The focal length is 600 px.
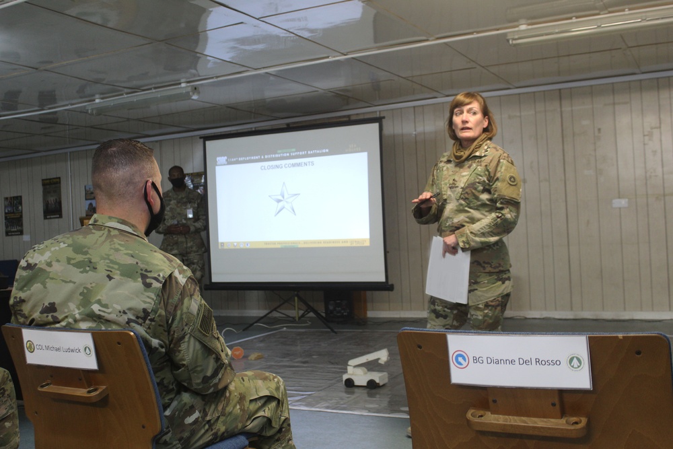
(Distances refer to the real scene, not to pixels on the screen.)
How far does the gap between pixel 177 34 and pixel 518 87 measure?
343 cm

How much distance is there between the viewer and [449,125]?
2.67 m

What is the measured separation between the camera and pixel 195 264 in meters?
6.56

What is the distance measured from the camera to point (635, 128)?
550 centimetres

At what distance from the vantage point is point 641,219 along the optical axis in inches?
217

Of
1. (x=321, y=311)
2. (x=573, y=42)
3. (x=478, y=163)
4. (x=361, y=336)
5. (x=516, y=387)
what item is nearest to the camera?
(x=516, y=387)

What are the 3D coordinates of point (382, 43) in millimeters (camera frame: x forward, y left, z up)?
(4254, -325, 1277)

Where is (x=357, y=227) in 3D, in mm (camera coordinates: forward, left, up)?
(5762, -202, -32)

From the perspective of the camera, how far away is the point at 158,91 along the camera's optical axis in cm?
503

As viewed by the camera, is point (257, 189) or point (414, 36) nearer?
point (414, 36)

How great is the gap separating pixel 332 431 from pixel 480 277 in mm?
1037

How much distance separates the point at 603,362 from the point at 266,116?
617 centimetres

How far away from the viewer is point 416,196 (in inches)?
247

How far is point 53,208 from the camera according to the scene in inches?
331

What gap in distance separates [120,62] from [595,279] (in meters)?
4.52

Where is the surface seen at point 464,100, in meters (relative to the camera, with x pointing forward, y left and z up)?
(2.50, -0.53, 0.51)

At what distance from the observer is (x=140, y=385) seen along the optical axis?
128 centimetres

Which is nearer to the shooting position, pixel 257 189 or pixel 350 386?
pixel 350 386

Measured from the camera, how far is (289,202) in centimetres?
601

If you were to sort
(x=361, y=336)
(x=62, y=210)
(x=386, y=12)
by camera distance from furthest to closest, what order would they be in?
1. (x=62, y=210)
2. (x=361, y=336)
3. (x=386, y=12)

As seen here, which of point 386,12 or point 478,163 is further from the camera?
point 386,12

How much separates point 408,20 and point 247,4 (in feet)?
3.41

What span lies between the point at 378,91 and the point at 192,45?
221 centimetres
